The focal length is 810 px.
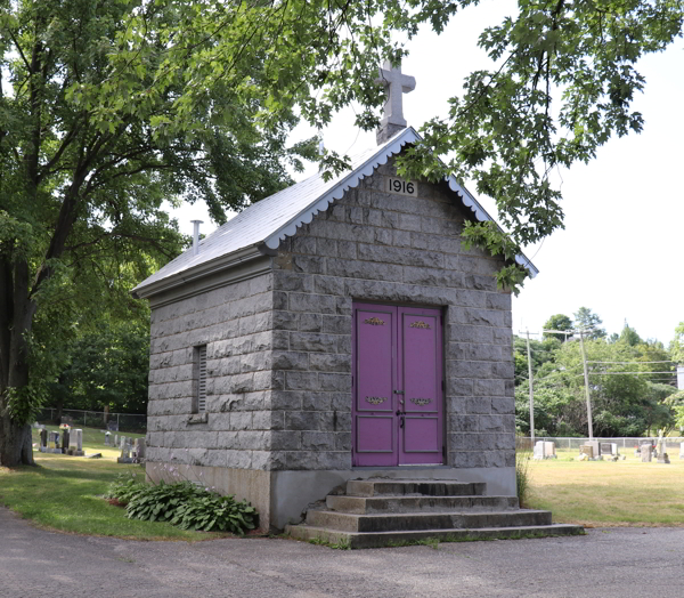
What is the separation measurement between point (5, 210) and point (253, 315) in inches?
392

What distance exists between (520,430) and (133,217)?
160 feet

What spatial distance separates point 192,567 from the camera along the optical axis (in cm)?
867

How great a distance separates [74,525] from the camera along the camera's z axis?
38.4 ft

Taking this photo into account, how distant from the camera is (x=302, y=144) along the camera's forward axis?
24.7 metres

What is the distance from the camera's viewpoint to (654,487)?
2045 cm

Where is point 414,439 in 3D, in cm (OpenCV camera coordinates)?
(114, 223, 1280)

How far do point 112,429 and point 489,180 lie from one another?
153ft

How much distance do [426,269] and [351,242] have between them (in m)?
1.43

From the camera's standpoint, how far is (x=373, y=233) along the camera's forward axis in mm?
12844

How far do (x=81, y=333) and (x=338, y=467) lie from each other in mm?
17756

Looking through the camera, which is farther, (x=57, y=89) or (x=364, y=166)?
(x=57, y=89)

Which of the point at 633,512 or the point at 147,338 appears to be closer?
the point at 633,512

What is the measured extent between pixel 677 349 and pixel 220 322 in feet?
211

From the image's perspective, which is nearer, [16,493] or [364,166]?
[364,166]

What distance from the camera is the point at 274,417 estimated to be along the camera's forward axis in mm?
11539

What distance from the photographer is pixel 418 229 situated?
13.3 m

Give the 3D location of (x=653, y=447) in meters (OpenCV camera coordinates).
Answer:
(16.12, 7.69, 41.88)

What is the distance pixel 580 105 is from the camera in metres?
10.9

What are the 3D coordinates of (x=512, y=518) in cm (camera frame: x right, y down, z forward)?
(245, 316, 1166)

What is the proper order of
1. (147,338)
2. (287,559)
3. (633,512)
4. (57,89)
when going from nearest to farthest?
(287,559) → (633,512) → (57,89) → (147,338)

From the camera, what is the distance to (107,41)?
18047 millimetres

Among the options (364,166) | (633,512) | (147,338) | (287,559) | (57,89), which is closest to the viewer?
(287,559)
